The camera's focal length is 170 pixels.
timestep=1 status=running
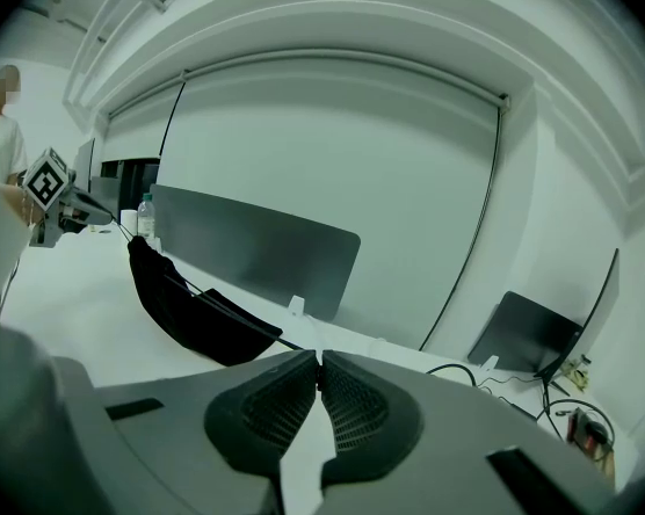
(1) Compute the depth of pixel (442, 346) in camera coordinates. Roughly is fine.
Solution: 21 inches.
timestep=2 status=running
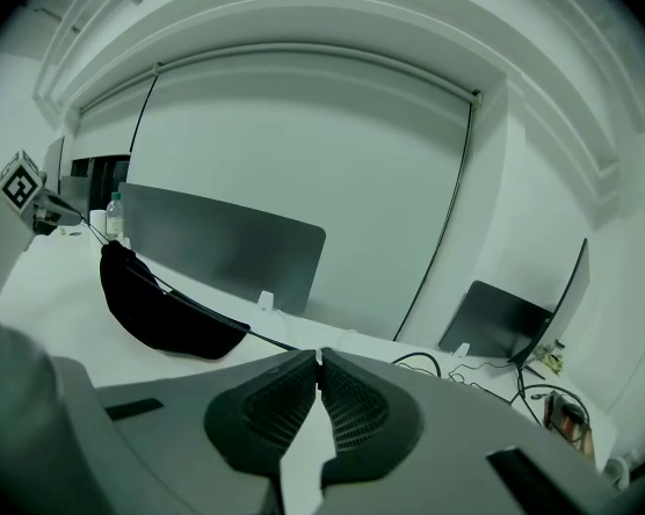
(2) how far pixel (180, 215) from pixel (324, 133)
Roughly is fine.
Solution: 22 inches.
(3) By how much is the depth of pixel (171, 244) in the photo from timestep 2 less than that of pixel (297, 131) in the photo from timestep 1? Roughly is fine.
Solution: 7 inches.
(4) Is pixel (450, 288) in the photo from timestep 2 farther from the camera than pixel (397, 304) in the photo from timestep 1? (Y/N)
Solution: N.
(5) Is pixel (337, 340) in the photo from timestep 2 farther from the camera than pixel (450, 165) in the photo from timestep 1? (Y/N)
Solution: N.
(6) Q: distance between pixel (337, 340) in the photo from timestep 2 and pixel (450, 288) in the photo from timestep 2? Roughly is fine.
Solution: 16 inches.
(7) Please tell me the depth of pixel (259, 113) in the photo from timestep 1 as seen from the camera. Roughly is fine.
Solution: 25 inches.
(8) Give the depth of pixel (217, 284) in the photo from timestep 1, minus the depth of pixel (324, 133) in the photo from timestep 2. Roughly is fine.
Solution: -4 inches.
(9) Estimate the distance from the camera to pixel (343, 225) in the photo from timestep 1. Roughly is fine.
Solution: 25 inches.
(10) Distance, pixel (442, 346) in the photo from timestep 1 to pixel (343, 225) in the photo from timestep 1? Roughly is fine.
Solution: 23 inches.
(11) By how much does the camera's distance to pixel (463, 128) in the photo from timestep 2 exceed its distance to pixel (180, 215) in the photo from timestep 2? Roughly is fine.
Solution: 4 inches.
